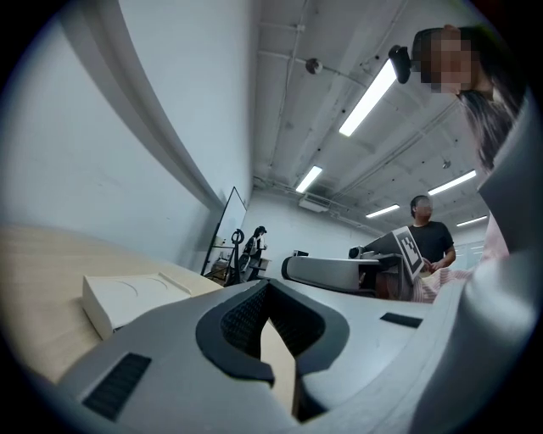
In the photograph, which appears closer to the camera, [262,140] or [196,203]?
[196,203]

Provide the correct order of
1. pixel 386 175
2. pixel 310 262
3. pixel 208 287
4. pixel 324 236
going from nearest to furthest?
pixel 310 262
pixel 208 287
pixel 386 175
pixel 324 236

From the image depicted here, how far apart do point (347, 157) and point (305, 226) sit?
104.79 inches

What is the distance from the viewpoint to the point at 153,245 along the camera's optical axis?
86.1 centimetres

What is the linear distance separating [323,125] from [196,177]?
2.323 m

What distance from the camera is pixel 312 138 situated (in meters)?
2.341

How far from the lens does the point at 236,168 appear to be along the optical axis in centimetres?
204.5

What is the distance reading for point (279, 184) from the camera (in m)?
3.923

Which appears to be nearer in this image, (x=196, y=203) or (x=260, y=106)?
(x=196, y=203)

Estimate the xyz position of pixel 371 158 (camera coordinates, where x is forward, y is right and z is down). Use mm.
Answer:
(2304, 2296, -1254)

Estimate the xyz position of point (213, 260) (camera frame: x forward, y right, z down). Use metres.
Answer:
(2.727, -1.301, 1.100)

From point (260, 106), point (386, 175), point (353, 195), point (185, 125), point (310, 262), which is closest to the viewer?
point (310, 262)

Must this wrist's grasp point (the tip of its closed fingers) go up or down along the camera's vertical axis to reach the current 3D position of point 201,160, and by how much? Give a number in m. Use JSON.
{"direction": "up", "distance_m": 0.525}

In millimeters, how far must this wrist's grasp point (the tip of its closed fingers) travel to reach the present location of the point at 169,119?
906

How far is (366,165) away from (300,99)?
7.070 ft

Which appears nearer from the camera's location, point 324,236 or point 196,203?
point 196,203

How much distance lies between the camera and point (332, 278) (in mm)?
105

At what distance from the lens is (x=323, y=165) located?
119.05 inches

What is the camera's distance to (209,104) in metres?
0.775

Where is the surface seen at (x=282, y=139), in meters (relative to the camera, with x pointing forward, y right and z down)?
(2.528, 0.291, -1.604)

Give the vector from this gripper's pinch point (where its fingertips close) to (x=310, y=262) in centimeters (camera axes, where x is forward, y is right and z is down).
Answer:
(1.0, 3.3, -0.4)

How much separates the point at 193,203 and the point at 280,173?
2809 millimetres

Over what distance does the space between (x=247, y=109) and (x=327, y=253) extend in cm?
473.8

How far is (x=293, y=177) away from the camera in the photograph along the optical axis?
3729mm

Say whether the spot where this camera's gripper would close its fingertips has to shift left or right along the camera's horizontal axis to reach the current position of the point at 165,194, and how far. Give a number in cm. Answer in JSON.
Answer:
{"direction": "left", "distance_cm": 87.1}

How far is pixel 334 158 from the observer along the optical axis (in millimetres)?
2691

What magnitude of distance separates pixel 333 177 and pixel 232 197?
115.69 inches
